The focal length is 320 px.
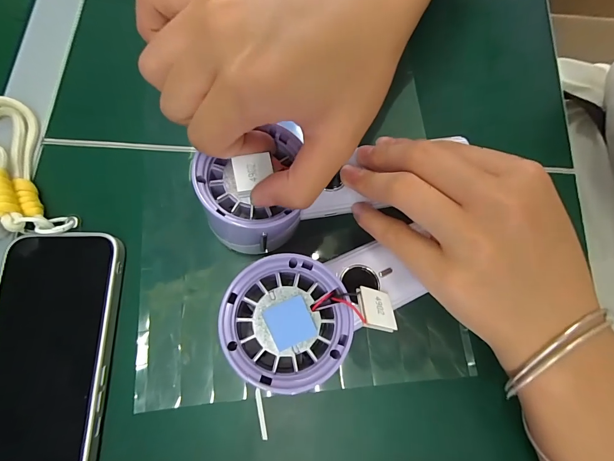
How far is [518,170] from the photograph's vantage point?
148mm

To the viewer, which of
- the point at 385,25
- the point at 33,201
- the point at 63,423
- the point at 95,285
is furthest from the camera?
the point at 95,285

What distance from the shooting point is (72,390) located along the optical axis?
215 mm

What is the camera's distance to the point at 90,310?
240 mm

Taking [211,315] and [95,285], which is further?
[95,285]

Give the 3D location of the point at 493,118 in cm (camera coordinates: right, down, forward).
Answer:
(14.3, -8.5, 25.0)

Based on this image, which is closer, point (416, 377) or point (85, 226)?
point (416, 377)

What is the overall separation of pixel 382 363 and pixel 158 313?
6.07 inches

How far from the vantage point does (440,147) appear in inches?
6.19

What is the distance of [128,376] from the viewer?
20.5 cm

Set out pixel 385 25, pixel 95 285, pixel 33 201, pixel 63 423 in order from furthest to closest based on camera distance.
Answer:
1. pixel 95 285
2. pixel 33 201
3. pixel 63 423
4. pixel 385 25

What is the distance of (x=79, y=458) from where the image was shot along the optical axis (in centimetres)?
18.2

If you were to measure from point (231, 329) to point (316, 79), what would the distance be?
11.5 centimetres

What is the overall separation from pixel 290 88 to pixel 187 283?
6.04 inches

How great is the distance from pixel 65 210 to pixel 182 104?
0.492ft

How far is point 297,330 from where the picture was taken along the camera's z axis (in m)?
0.158

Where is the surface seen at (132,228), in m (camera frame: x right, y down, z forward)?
(-0.126, -0.001, 0.232)

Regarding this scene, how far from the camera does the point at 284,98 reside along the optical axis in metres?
0.127

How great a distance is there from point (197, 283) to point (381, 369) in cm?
13.6

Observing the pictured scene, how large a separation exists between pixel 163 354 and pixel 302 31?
0.655 feet

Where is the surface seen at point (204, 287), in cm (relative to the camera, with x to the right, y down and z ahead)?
(-7.1, 4.0, 22.3)

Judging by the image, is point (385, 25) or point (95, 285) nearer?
point (385, 25)

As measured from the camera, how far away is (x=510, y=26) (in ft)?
0.912
